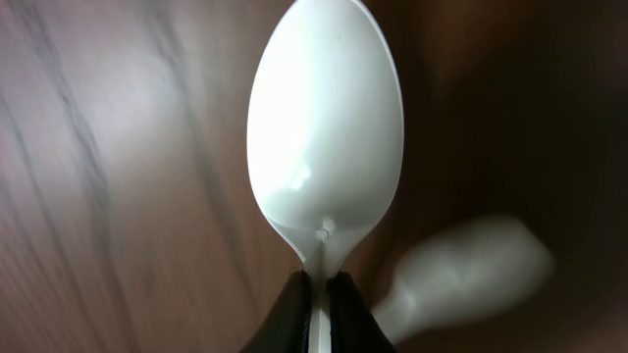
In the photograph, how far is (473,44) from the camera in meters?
0.117

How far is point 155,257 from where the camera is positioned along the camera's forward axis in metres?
0.153

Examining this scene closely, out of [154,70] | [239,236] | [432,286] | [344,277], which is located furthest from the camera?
[432,286]

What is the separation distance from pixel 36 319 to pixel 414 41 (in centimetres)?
22.8

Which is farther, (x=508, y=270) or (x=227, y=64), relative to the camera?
(x=508, y=270)

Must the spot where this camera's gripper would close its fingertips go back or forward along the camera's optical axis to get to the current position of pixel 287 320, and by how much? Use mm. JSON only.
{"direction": "back", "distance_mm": 28}

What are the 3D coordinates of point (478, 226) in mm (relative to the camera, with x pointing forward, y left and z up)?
(154, -79, -24)

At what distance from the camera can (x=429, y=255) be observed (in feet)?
0.527

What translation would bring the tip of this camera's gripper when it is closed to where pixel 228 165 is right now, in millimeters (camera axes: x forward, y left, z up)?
(39, 36, 39)

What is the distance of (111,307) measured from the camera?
0.544ft

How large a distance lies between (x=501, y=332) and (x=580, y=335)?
0.052m

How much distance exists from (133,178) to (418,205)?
4.95 inches

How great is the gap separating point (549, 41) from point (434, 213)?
0.267 feet

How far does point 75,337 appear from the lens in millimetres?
174

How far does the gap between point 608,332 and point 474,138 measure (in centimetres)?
17.1

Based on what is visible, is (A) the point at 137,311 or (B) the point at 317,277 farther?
(A) the point at 137,311

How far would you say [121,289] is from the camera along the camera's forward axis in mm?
161

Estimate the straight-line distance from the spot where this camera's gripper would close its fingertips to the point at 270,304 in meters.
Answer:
0.086

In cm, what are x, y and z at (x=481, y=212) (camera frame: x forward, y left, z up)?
(15.0, -7.8, -1.7)

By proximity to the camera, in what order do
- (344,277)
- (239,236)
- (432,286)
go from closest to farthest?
(344,277) → (239,236) → (432,286)

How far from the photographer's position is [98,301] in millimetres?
163

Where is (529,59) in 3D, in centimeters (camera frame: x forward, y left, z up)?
(12.1, -8.1, 4.5)

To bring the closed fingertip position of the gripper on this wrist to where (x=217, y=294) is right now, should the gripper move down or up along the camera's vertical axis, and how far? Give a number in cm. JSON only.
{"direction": "down", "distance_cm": 2.8}

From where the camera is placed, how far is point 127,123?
124 mm

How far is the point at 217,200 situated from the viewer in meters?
0.141

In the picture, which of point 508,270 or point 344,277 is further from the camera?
point 508,270

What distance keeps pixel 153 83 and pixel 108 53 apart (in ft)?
0.057
